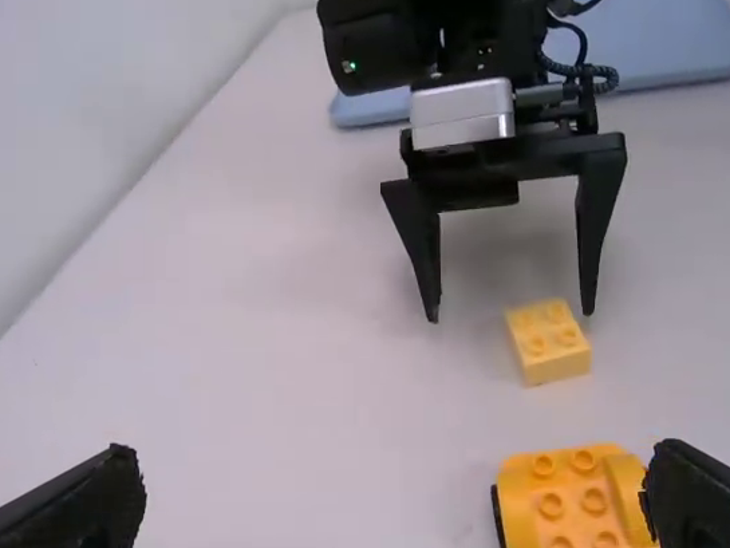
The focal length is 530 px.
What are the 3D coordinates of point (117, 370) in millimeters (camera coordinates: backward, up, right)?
(-359, -65, -167)

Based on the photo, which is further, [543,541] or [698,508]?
[543,541]

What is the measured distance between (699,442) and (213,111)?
24.42 inches

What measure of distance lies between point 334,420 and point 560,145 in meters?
0.18

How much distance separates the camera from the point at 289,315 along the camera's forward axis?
35.0 centimetres

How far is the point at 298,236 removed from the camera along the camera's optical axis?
1.357 ft

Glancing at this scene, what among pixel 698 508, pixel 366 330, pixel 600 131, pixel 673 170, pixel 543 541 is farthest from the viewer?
pixel 600 131

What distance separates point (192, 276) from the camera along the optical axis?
414mm

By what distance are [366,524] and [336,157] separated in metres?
0.34

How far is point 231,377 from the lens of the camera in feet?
1.06

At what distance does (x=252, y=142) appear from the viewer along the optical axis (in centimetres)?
56.7

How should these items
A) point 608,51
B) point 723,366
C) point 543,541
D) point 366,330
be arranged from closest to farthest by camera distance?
point 543,541 < point 723,366 < point 366,330 < point 608,51

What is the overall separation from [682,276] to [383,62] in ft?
0.66

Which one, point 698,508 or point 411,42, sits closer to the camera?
point 698,508

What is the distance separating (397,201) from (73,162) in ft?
1.31

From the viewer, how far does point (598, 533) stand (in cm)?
18.1

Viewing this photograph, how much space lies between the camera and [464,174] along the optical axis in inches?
10.64

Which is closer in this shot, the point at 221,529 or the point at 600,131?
the point at 221,529

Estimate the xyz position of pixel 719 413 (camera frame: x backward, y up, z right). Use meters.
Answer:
(-0.223, -0.062, 0.158)

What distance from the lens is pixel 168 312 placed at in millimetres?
389

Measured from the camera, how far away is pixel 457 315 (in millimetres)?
309

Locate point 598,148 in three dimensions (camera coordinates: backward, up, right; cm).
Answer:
(-23.8, 5.9, 10.9)

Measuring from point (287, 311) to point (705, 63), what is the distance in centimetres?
39.3
